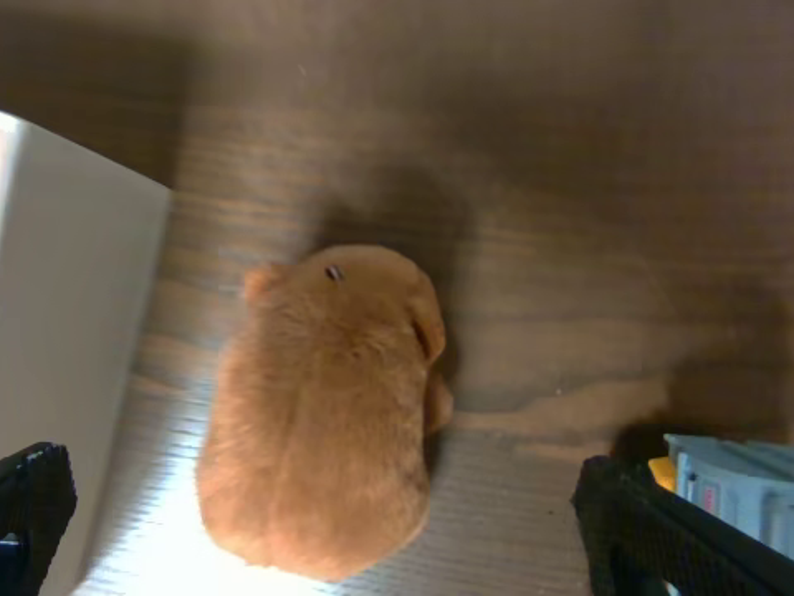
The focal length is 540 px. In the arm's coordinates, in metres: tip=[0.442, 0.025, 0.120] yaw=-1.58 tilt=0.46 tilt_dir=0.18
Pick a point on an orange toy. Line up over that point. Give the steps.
Orange toy: at (333, 398)
Where the gripper would land: (339, 421)
Gap right in the image ≈ -0.001 m
Gap up in the image ≈ 0.007 m
Image right, in the arm's axes = (cos(yaw), sin(yaw)) = (cos(-1.58), sin(-1.58)) = (-0.009, -1.000)
Image up, in the arm's axes = (-sin(yaw), cos(yaw)) = (1.000, -0.009)
Move = gap right × image right + gap up × image up = -0.001 × (-0.009, -1.000) + 0.007 × (1.000, -0.009) = (0.007, 0.001) m
New position = tip + move = (0.442, 0.025) + (0.007, 0.001) = (0.449, 0.026) m
Distance to move = √(0.007² + 0.001²) = 0.007 m
Lined up before the move (within 0.02 m)? 0.007 < 0.02, so yes
